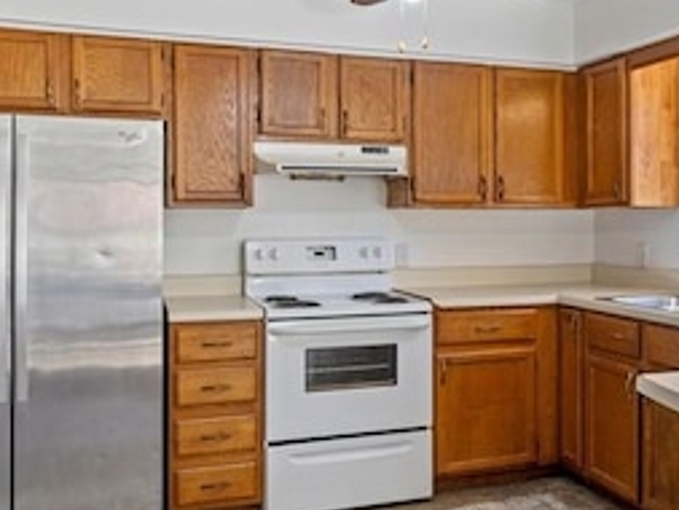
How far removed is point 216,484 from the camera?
345 cm

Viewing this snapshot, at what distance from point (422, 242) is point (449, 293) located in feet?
1.42

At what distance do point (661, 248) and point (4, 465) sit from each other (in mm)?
3178

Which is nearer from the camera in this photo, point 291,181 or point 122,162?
point 122,162

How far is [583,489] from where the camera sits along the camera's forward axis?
3.73 m

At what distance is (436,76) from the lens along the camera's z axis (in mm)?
4033

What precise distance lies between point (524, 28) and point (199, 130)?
183 centimetres

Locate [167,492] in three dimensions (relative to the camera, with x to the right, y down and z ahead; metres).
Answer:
(-0.71, 0.99, 3.42)

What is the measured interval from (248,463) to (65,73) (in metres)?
1.87

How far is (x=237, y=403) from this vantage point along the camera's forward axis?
11.4 feet

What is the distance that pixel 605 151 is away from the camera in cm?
400

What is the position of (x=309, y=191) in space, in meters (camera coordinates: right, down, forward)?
(-0.14, -0.34, 4.13)

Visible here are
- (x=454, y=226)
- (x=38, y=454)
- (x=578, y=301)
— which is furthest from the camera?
(x=454, y=226)

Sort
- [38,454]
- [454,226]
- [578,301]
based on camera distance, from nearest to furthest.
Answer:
[38,454], [578,301], [454,226]

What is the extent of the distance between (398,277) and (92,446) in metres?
1.81

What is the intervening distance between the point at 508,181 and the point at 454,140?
0.37 m

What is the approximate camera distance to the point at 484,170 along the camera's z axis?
4103 mm

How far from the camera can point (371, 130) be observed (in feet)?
12.9

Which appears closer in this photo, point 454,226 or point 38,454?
point 38,454

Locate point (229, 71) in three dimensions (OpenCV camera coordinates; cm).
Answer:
(-51, -87, 372)

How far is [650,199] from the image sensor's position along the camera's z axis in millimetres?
3843

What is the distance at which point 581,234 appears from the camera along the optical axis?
15.1ft

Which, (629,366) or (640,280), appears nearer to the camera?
(629,366)
